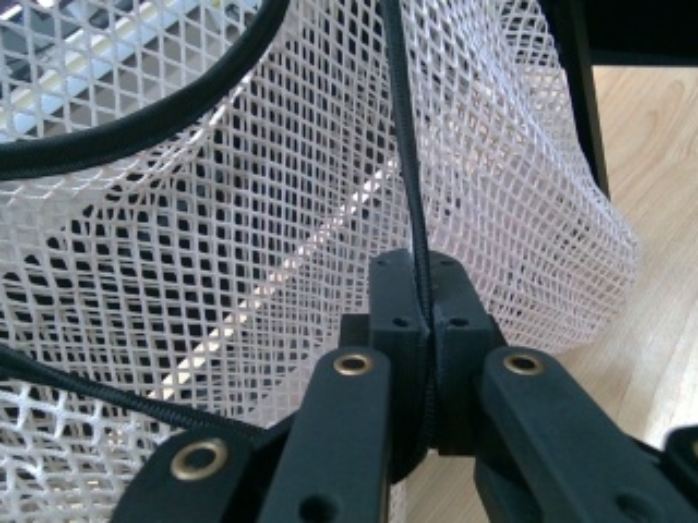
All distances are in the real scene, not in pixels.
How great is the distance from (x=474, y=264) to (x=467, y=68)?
0.250ft

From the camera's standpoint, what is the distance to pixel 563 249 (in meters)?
0.210

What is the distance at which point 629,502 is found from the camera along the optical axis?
0.049 m

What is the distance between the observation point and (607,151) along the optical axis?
0.375 metres

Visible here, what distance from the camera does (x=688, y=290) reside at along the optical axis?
27.6 cm

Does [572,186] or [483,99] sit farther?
[572,186]

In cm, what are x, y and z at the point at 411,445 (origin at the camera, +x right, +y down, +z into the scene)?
(1.1, 3.2, 8.2)

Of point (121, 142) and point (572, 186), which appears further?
point (572, 186)

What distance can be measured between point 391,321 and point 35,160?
0.228 ft

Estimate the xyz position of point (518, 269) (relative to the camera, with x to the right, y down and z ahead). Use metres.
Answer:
(0.073, 0.003, 0.201)

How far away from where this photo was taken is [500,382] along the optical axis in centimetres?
6.9

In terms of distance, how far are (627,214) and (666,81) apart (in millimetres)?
157

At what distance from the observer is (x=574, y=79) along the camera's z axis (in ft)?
0.839

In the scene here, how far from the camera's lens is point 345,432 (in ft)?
0.197

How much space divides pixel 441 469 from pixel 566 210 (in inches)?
6.57

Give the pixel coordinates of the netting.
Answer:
(227, 219)

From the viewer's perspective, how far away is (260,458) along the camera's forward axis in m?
0.063

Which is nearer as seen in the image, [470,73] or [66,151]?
[66,151]
